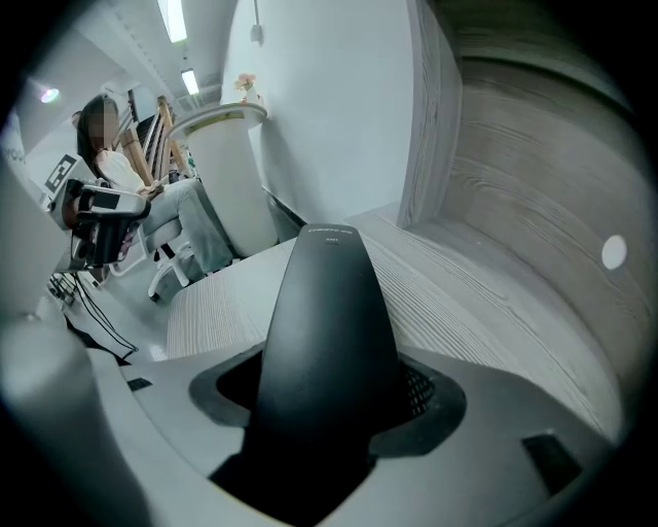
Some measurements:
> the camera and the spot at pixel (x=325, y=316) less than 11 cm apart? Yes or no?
yes
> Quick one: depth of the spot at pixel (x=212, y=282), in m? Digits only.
0.168
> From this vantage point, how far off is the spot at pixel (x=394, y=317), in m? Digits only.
0.125
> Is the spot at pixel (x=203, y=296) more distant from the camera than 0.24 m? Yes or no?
no
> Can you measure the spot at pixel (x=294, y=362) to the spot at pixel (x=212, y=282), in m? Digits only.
0.163
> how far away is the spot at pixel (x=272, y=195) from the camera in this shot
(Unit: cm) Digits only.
141.7
